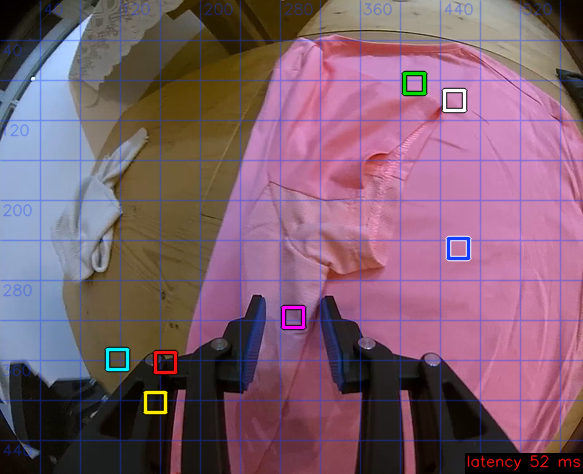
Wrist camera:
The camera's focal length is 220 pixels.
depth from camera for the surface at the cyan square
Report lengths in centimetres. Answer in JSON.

{"estimate_cm": 19.3}

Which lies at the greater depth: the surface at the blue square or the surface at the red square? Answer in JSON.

{"estimate": "surface at the blue square"}

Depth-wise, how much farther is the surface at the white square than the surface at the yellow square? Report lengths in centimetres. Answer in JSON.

{"estimate_cm": 5.0}

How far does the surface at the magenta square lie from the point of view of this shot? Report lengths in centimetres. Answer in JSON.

{"estimate_cm": 11.0}

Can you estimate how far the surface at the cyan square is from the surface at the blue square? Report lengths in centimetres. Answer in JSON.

{"estimate_cm": 35.3}

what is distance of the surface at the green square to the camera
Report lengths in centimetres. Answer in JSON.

{"estimate_cm": 11.1}

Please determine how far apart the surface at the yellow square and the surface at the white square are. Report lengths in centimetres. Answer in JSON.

{"estimate_cm": 21.2}

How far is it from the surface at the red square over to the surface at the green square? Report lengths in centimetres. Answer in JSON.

{"estimate_cm": 21.2}

